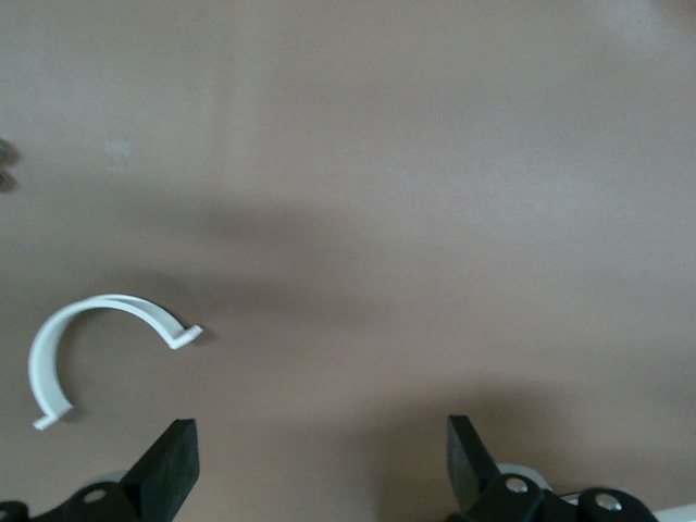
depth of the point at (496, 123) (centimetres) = 40.4
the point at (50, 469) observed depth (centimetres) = 47.0
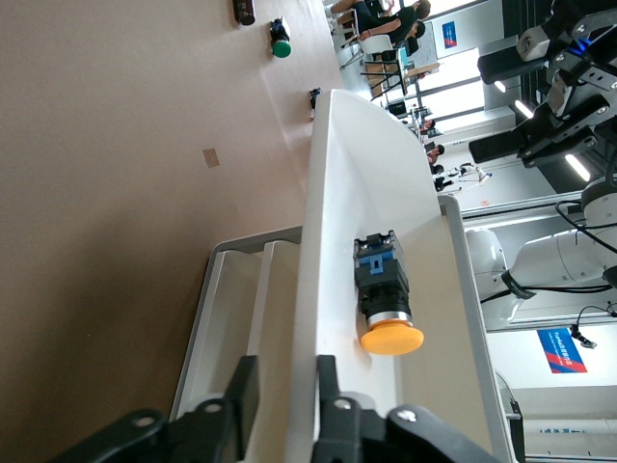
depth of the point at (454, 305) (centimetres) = 31.8
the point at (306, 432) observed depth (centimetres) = 14.2
